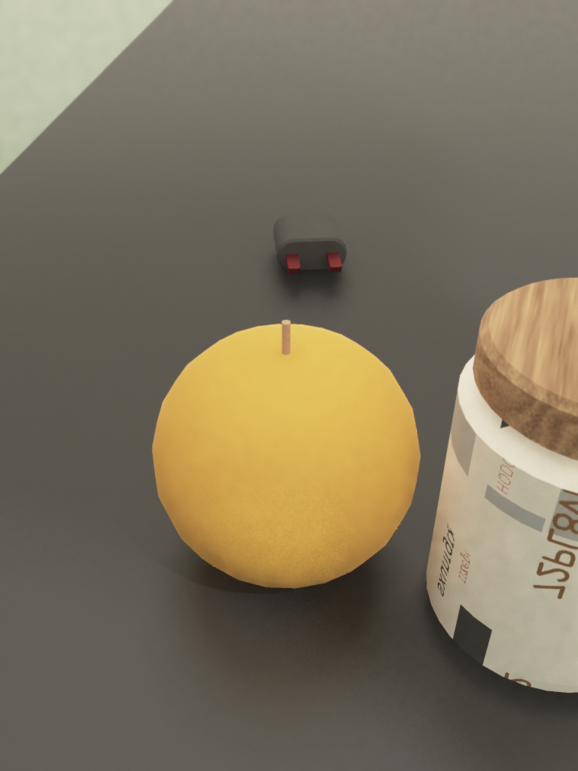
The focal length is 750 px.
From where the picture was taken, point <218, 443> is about 20 centimetres away.
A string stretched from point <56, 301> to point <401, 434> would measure 24 centimetres.
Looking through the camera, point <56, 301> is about 39 centimetres away.
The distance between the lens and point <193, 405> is 21 centimetres.
